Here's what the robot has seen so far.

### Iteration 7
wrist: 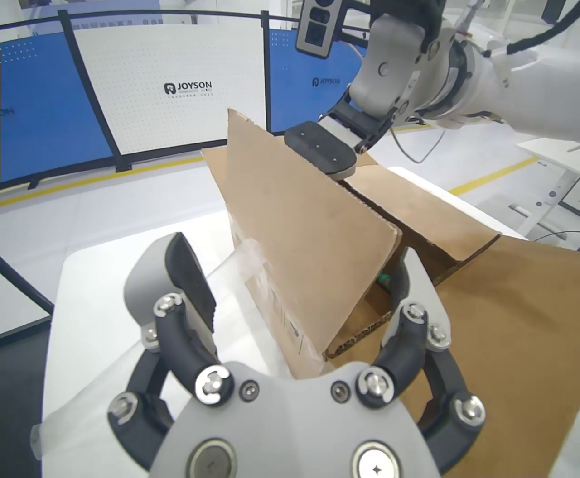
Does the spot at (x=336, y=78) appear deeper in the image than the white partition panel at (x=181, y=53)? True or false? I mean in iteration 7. True

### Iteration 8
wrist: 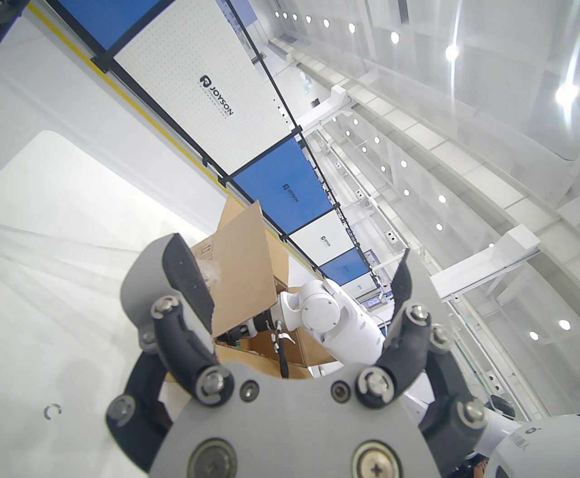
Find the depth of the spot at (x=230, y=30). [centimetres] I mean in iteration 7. 173.2 cm
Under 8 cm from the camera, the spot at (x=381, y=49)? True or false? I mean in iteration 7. False

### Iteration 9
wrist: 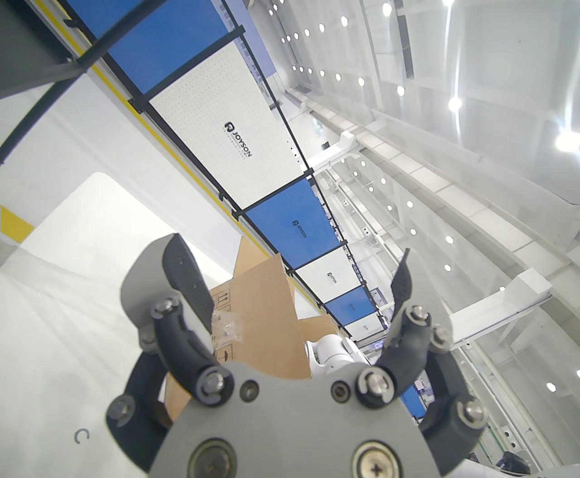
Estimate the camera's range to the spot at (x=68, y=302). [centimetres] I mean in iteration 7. 34.3 cm

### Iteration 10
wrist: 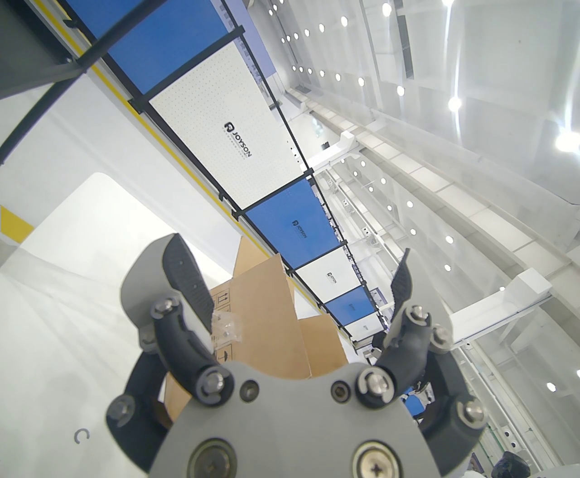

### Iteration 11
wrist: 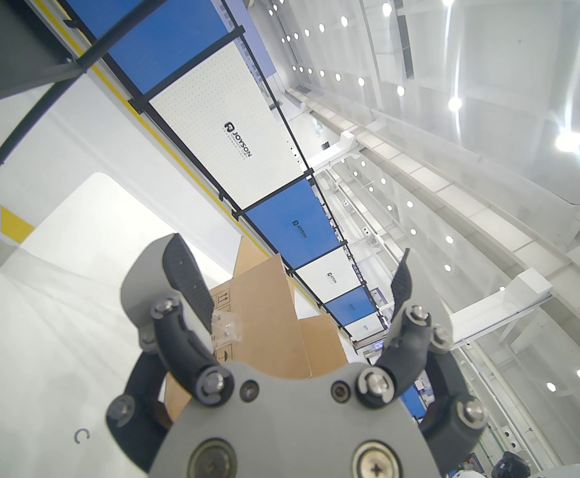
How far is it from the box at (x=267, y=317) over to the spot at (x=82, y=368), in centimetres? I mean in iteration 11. 27.3 cm
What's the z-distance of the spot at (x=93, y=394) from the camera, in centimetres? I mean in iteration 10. 27.6 cm
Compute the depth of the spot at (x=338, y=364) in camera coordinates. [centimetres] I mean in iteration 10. 58.3 cm
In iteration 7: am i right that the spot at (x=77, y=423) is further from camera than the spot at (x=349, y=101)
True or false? True
